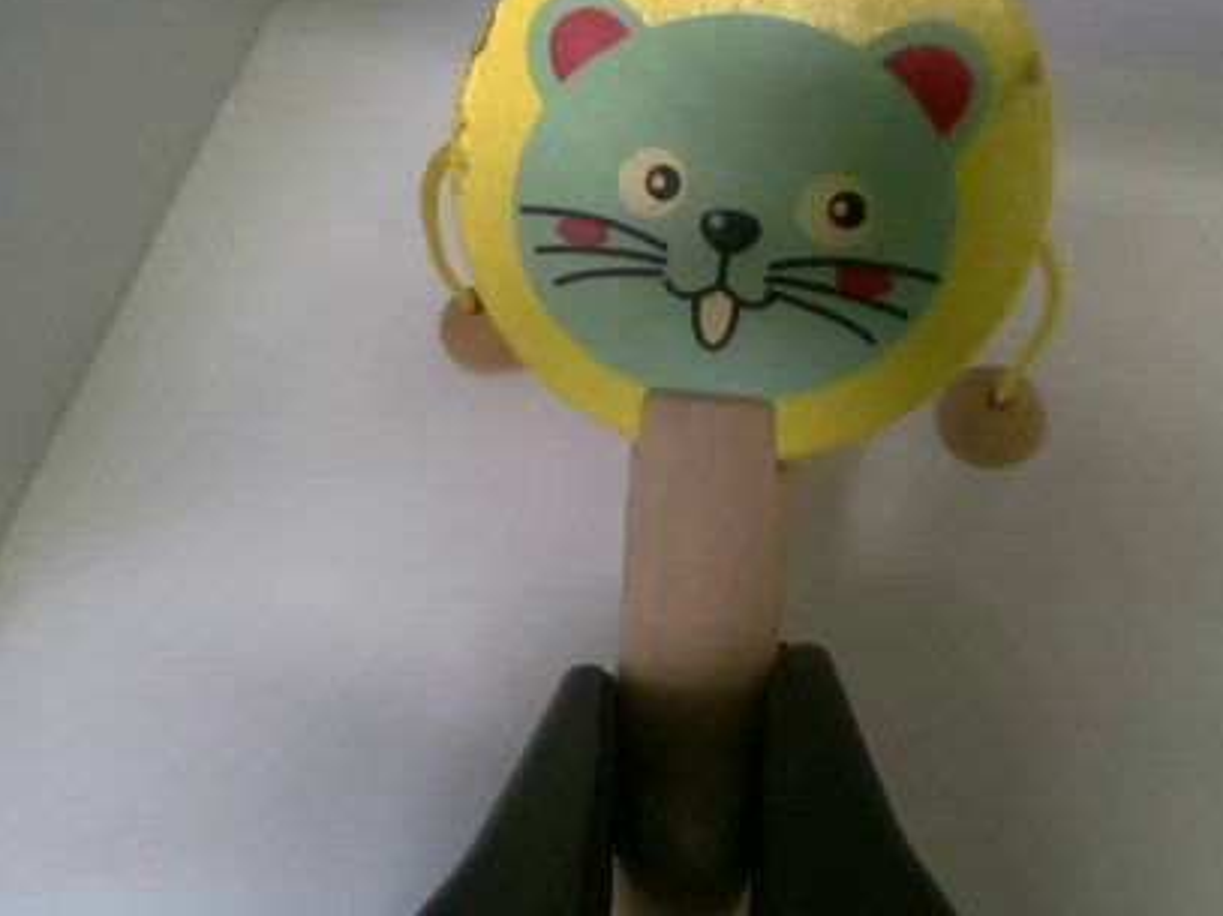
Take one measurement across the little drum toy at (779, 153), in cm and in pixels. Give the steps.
Actual size: about 5.0 cm
Opposite edges: (450, 144), (1051, 162)
Apparent size = sqrt((1051 - 450)^2 + (162 - 144)^2) = 601 px
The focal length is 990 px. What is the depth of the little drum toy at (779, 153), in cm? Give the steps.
Depth = focal length * actual size / apparent size = 990 * 5.0 / 601 = 8.2 cm
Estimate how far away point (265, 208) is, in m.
0.16
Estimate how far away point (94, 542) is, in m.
0.14
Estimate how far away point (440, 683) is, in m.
0.13
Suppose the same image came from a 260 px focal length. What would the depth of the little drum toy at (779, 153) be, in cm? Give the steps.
Depth = focal length * actual size / apparent size = 260 * 5.0 / 601 = 2.2 cm
